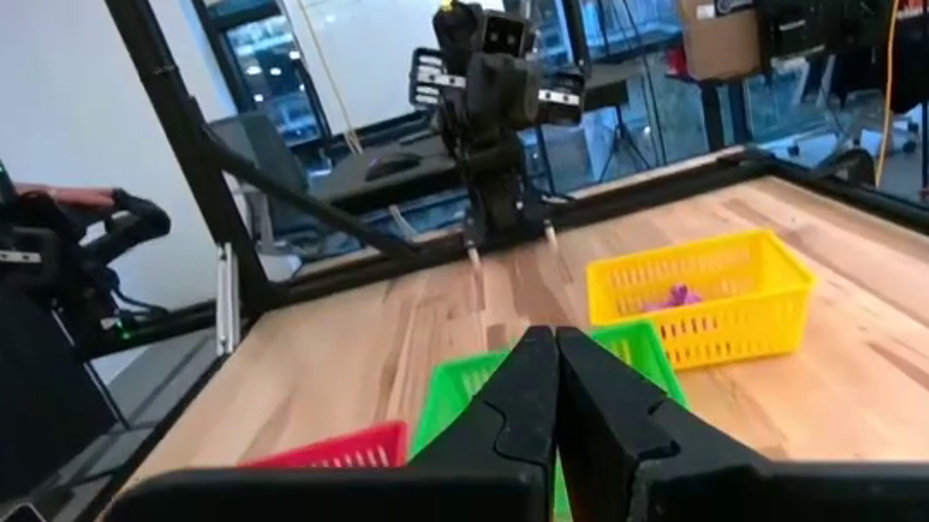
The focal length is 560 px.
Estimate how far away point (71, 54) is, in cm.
276.9
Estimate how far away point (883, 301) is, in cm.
41.8
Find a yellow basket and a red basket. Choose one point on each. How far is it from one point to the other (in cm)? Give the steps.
Yellow basket: at (742, 272), depth ≈ 46.4 cm
Red basket: at (368, 449), depth ≈ 34.4 cm
Offset across the image ≈ 30.4 cm
Depth offset = 46.4 − 34.4 = 12.0 cm
Total distance = √(offset across the image² + depth offset²) = √(30.4² + 12.0²) = 32.7 cm
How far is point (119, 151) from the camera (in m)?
2.957
